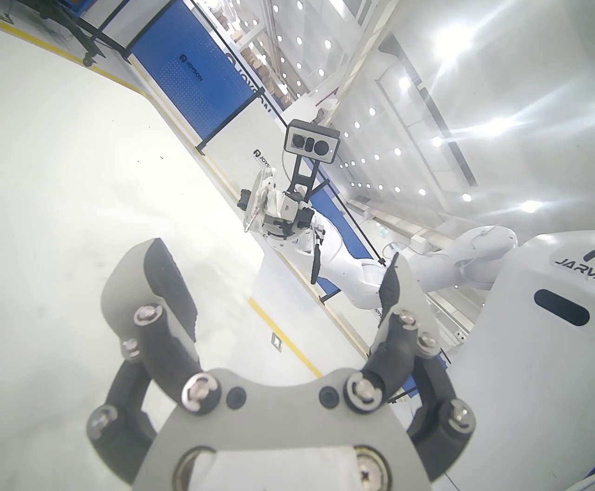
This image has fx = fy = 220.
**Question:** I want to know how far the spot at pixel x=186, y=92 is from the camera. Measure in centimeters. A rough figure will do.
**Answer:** The spot at pixel x=186, y=92 sits about 279 cm away.

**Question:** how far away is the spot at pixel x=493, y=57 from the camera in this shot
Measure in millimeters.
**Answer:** Roughly 2640 mm from the viewpoint.

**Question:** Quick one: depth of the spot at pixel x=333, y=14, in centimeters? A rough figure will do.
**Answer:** The camera is 425 cm from the spot at pixel x=333, y=14.

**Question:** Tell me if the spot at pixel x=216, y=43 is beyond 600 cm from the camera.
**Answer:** no

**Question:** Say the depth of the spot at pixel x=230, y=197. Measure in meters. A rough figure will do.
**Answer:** The spot at pixel x=230, y=197 sits about 3.08 m away.

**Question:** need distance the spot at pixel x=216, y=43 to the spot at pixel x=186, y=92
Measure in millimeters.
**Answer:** Roughly 697 mm.

